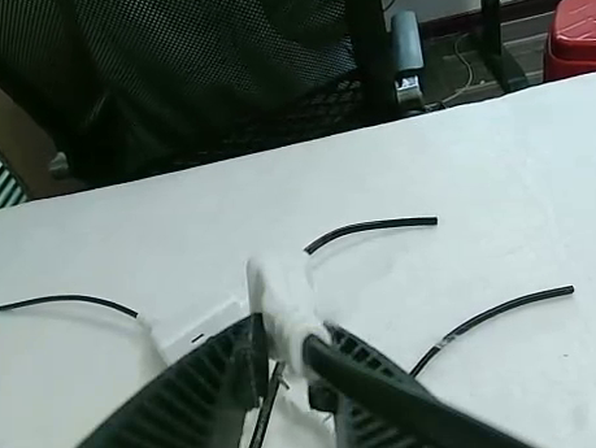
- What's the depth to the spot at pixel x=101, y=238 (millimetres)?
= 431
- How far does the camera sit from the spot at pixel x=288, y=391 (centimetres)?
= 28.5
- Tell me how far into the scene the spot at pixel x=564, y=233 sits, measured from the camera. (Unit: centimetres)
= 31.7
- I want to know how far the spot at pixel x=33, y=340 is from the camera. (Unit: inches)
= 14.4
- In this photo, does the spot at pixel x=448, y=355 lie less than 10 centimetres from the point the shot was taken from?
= No
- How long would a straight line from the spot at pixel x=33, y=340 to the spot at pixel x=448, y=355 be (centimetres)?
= 25.3
